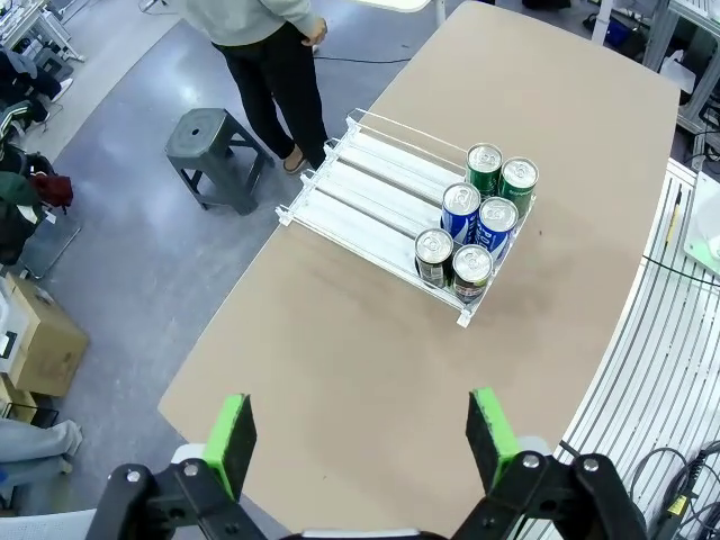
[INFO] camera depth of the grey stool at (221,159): 1.55 meters.
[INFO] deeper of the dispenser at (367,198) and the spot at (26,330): The spot at (26,330).
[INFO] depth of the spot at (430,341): 0.61 meters.
